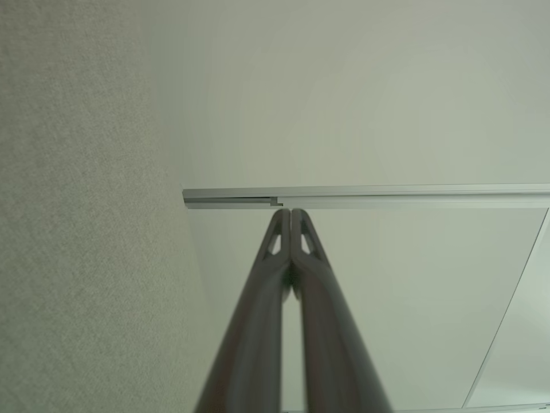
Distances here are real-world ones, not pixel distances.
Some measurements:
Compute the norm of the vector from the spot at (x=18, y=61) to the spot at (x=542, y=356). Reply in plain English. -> I get 1.399 m.
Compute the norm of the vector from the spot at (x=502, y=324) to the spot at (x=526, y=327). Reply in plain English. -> I get 0.082 m.
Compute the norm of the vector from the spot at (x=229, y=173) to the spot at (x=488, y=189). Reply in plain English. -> I get 0.654 m.
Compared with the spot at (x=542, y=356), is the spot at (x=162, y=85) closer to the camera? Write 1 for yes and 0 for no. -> 1
